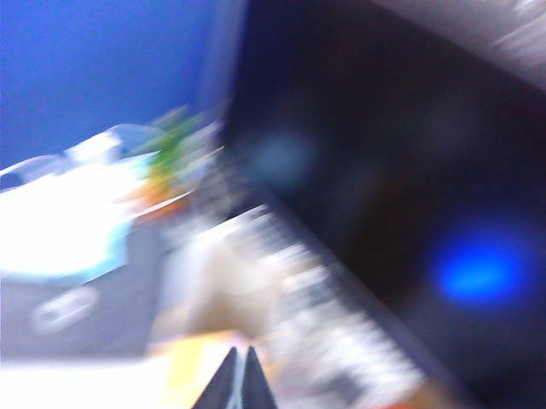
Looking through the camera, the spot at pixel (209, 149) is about 69.0 cm away.
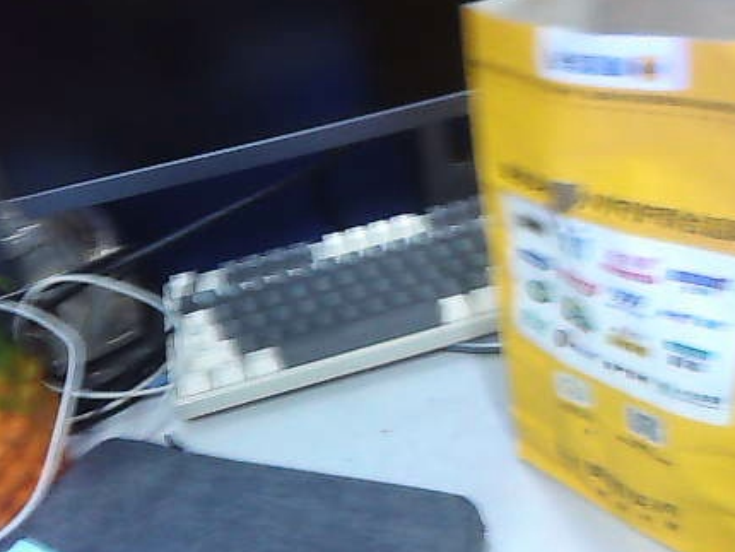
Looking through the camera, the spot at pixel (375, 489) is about 44.5 cm away.
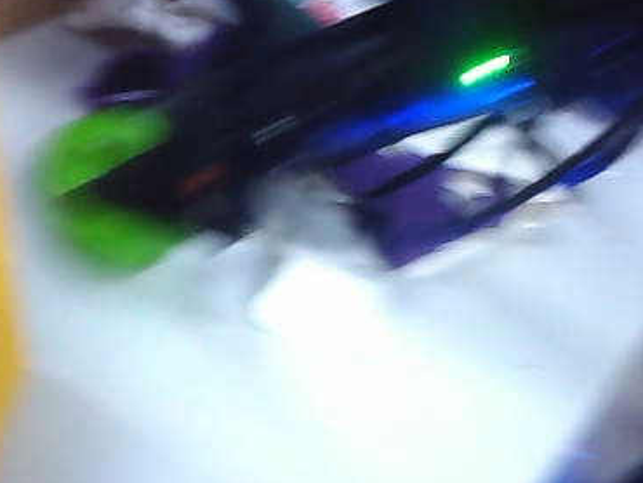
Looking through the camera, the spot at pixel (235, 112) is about 33.7 cm away.
